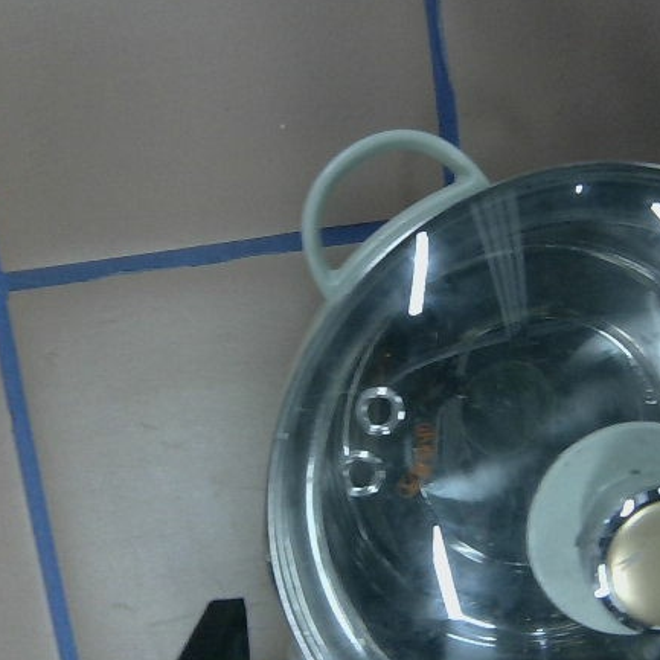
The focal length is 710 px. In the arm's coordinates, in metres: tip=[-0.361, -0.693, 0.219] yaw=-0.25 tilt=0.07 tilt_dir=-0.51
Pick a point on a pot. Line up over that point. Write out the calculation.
Pot: pixel (506, 490)
Where the gripper would land: (404, 437)
Gap right in the picture ≈ 0.051 m
Gap up in the picture ≈ -0.030 m
Picture right, in the arm's axes = (cos(yaw), sin(yaw)) = (cos(-0.25), sin(-0.25)) = (0.969, -0.247)
Picture up, in the arm's axes = (-sin(yaw), cos(yaw)) = (0.247, 0.969)
Move = gap right * picture right + gap up * picture up = 0.051 * (0.969, -0.247) + (-0.030) * (0.247, 0.969) = (0.042, -0.042) m
New position = tip + move = (-0.361, -0.693) + (0.042, -0.042) = (-0.319, -0.735) m
Length of the move = sqrt(0.042^2 + (-0.042)^2) = 0.059 m
Already lined up (within 0.02 m)? 0.059 >= 0.02, so no
